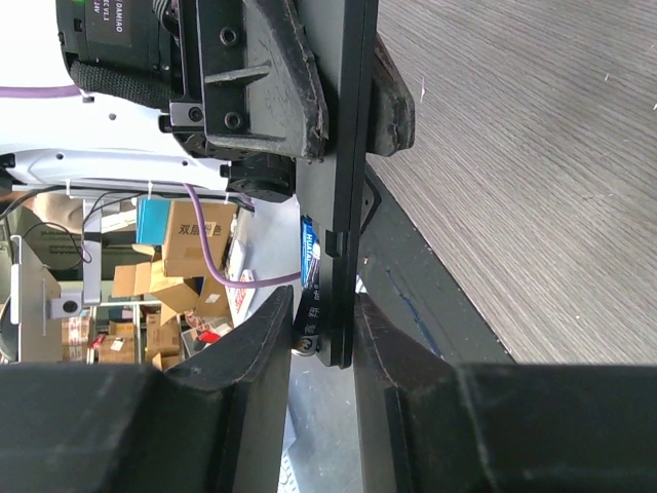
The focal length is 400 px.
Euclidean distance point [356, 189] to the blue battery at [311, 272]:
3.8 cm
depth to point [387, 445]:
6.1 cm
estimated depth of the blue battery at [311, 272]:
13.4 cm
